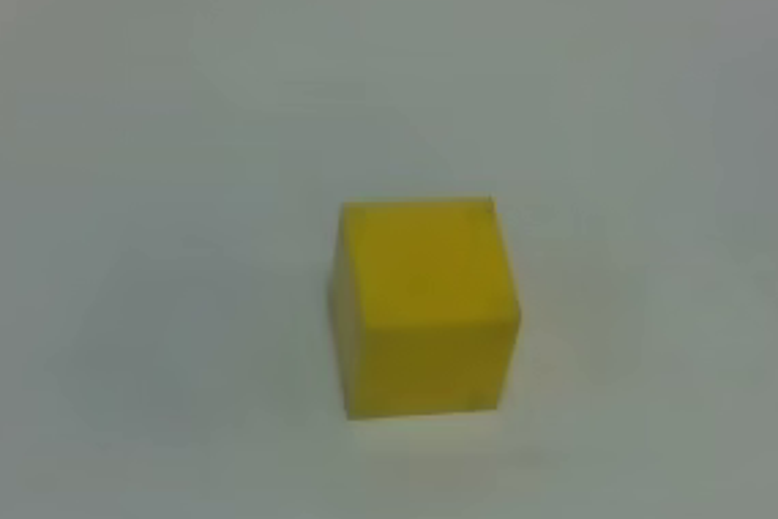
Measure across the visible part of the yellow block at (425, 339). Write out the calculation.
True span ~ 5.2 cm
Endpoints: (418, 201), (430, 417)
Span in pixels = sqrt((430 - 418)**2 + (417 - 201)**2) = 216 px
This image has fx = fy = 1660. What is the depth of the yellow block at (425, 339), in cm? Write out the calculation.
Depth = focal length * true span / span in pixels = 1660 * 5.2 / 216 = 40.0 cm
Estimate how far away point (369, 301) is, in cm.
37.0
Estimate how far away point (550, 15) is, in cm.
48.3
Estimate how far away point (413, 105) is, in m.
0.460
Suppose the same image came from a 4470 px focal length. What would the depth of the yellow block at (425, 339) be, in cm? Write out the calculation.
Depth = focal length * true span / span in pixels = 4470 * 5.2 / 216 = 107.6 cm
